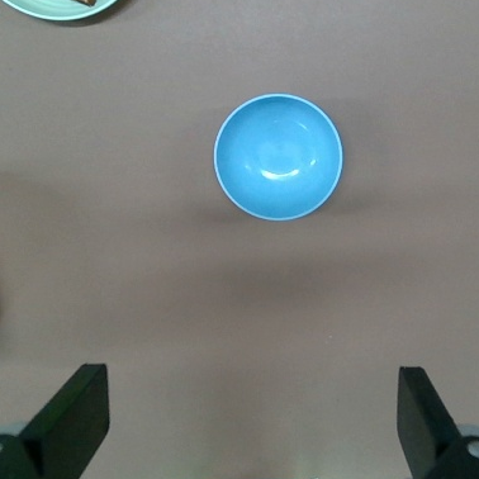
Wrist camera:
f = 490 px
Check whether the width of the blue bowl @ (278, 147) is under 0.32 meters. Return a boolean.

true

